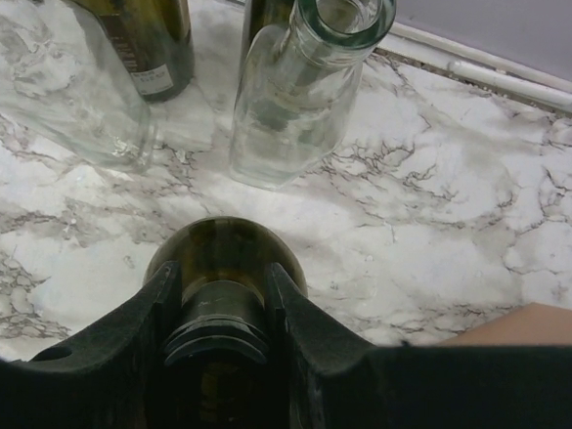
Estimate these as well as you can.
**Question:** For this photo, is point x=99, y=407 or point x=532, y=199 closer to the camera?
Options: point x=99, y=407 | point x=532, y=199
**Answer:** point x=99, y=407

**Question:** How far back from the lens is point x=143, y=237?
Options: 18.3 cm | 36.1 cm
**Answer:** 36.1 cm

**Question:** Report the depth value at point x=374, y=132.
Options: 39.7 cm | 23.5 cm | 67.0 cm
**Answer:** 39.7 cm

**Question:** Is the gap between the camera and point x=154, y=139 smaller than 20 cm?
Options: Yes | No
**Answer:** No

